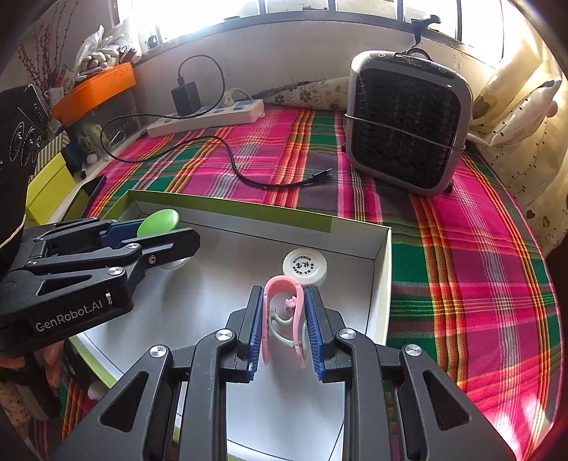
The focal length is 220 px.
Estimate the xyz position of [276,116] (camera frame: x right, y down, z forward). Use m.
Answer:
(-0.011, -0.220, 0.353)

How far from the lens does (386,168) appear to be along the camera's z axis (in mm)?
186

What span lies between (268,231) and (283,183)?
7.4cm

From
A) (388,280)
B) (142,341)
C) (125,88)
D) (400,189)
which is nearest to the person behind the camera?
(388,280)

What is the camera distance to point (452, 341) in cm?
10.1

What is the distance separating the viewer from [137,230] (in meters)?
0.13

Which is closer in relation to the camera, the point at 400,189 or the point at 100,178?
the point at 400,189

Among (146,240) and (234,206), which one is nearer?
(146,240)

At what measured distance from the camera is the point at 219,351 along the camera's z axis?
69mm

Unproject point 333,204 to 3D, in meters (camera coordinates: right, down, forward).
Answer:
(0.045, -0.030, 0.189)

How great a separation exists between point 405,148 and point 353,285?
0.13 m

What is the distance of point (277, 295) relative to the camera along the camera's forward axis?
0.398ft

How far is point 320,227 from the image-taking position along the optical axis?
0.458 feet

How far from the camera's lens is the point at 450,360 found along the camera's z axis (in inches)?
3.66

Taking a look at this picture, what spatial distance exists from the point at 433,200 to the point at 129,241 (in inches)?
10.24

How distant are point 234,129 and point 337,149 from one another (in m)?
0.18

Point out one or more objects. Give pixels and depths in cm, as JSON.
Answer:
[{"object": "pink clip", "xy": [284, 283], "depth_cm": 12.0}, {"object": "box", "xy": [385, 284], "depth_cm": 10.2}, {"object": "white cap", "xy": [304, 266], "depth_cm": 12.9}]

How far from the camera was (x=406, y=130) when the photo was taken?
0.491 ft
